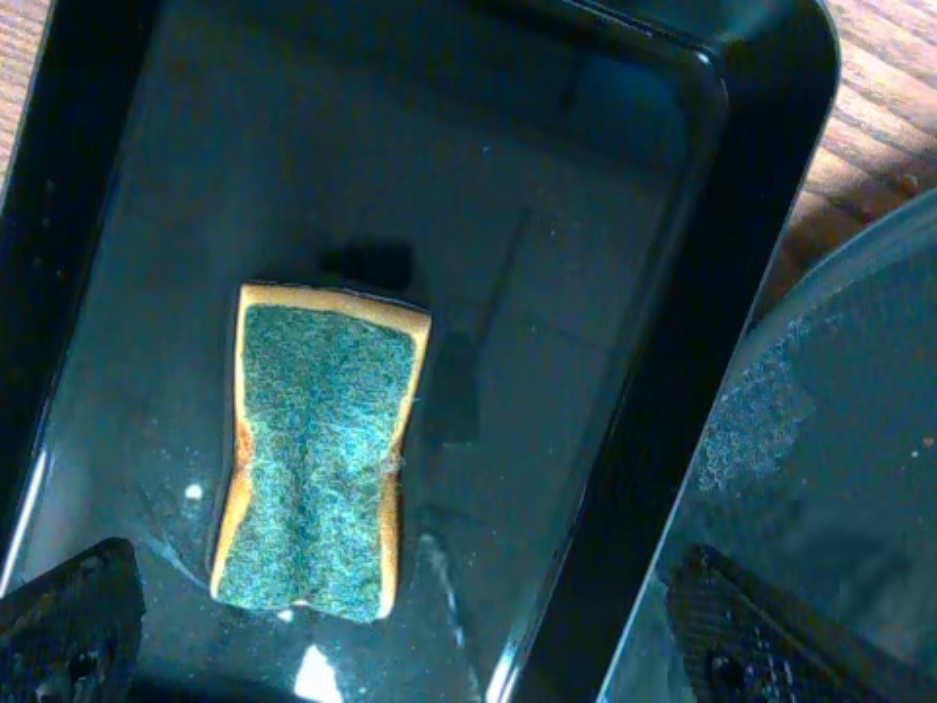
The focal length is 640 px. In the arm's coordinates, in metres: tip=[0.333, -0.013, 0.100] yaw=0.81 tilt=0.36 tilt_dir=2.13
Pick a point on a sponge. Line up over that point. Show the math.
Sponge: pixel (330, 342)
Going straight down, the gripper lands at: (377, 442)
Error right in the image ≈ -0.013 m
Error up in the image ≈ 0.028 m
Image right, in the arm's axes = (cos(yaw), sin(yaw)) = (cos(0.81), sin(0.81)) = (0.689, 0.724)
Image up, in the arm's axes = (-sin(yaw), cos(yaw)) = (-0.724, 0.689)
Move = error right · image right + error up · image up = -0.013 · (0.689, 0.724) + 0.028 · (-0.724, 0.689) = (-0.029, 0.010) m
Target = tip + move = (0.333, -0.013) + (-0.029, 0.010) = (0.304, -0.003) m
Distance to move = √((-0.029)² + 0.010²) = 0.031 m
Lined up before the move (within 0.02 m)? 0.031 ≥ 0.02, so no
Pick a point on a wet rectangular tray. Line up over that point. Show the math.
Wet rectangular tray: pixel (512, 163)
Going straight down, the gripper lands at: (377, 442)
Error right in the image ≈ 0.042 m
Error up in the image ≈ 0.081 m
Image right, in the arm's axes = (cos(yaw), sin(yaw)) = (cos(0.81), sin(0.81)) = (0.689, 0.724)
Image up, in the arm's axes = (-sin(yaw), cos(yaw)) = (-0.724, 0.689)
Move = error right · image right + error up · image up = 0.042 · (0.689, 0.724) + 0.081 · (-0.724, 0.689) = (-0.030, 0.086) m
Target = tip + move = (0.333, -0.013) + (-0.030, 0.086) = (0.303, 0.073) m
Distance to move = √((-0.030)² + 0.086²) = 0.091 m
Lined up before the move (within 0.02 m)? 0.091 ≥ 0.02, so no
